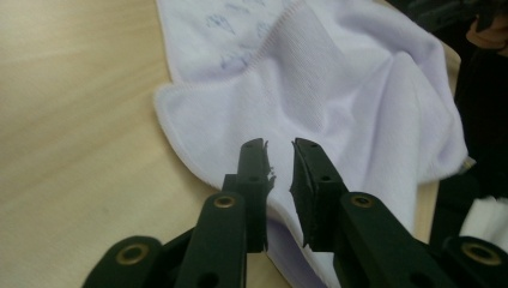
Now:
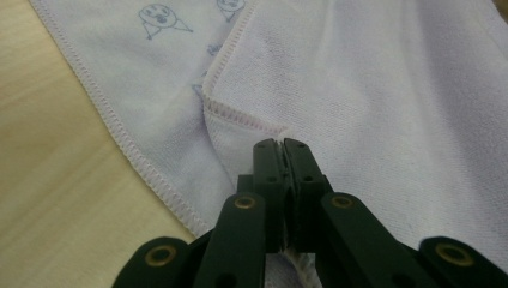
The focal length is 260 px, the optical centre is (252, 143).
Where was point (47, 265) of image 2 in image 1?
[103, 122]
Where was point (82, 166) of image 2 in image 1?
[124, 81]
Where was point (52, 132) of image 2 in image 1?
[107, 60]
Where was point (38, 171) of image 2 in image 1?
[99, 78]
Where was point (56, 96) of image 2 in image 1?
[110, 43]
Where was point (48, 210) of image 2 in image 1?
[104, 98]
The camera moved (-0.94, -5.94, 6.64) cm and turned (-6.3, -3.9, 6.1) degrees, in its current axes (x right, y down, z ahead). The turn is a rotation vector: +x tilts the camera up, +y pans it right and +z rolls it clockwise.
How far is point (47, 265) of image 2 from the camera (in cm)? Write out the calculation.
In image 1: (103, 122)
Lens distortion: small
With the camera's turn undone = (103, 122) rotated by (6.3, 3.9, -6.1) degrees = (121, 109)
Disparity in y = 109 − 265 = -156 px
Pixels from centre = 109 − 143 = -34 px
Depth = (focal length × move down − pixels from centre × move ahead) / disparity = (260 × (-5.94) − (-34) × 6.64) / (-156) = (-1544.4 − (-225.76)) / (-156) = -1318.64 / (-156) = 8.5 cm
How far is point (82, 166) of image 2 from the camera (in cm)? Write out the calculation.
In image 1: (124, 81)
Lens distortion: small
With the camera's turn undone = (124, 81) rotated by (6.3, 3.9, -6.1) degrees = (135, 66)
Disparity in y = 66 − 166 = -100 px
Pixels from centre = 66 − 143 = -77 px
Depth = (focal length × move down − pixels from centre × move ahead) / disparity = (260 × (-5.94) − (-77) × 6.64) / (-100) = (-1544.4 − (-511.28)) / (-100) = -1033.12 / (-100) = 10.3 cm
